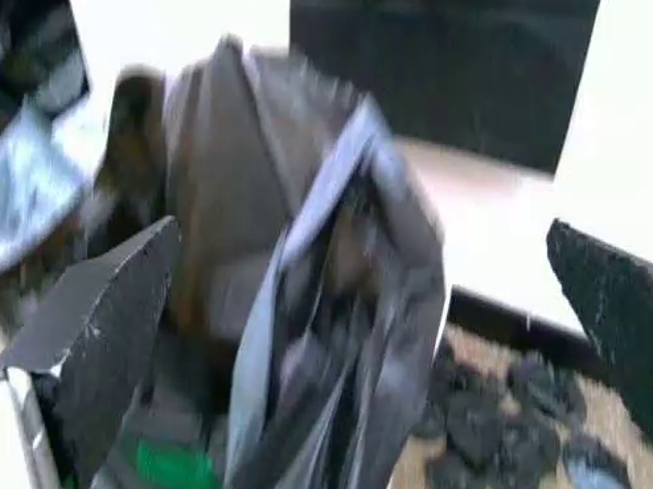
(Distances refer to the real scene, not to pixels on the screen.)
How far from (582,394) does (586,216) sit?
0.189 m

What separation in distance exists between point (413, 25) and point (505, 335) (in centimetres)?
33.8

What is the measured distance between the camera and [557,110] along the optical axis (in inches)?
16.27

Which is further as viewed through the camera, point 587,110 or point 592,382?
point 592,382

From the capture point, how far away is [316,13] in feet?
1.550

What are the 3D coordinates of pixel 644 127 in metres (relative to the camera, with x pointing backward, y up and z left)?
(-0.408, 0.083, -0.301)

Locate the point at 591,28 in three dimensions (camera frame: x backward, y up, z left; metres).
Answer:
(-0.379, 0.144, -0.236)

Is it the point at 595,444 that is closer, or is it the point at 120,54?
the point at 595,444

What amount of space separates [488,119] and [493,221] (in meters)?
0.111

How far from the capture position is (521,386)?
22.15 inches

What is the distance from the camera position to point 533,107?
42.1 centimetres

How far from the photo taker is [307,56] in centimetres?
49.6

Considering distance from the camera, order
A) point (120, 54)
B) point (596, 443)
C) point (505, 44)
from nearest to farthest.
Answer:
point (505, 44), point (596, 443), point (120, 54)

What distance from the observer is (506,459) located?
0.505 m

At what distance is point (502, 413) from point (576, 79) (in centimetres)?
30.7

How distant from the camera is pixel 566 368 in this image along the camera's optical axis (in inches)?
22.31

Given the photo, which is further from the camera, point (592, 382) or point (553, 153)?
point (592, 382)

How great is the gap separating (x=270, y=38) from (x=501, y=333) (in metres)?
0.428

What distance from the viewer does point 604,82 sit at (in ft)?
1.339

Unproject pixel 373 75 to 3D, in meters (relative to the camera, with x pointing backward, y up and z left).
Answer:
(-0.477, 0.142, -0.052)

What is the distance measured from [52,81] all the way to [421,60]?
1.927ft

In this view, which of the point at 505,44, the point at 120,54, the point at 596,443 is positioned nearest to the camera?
the point at 505,44

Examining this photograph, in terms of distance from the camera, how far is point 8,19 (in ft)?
1.966
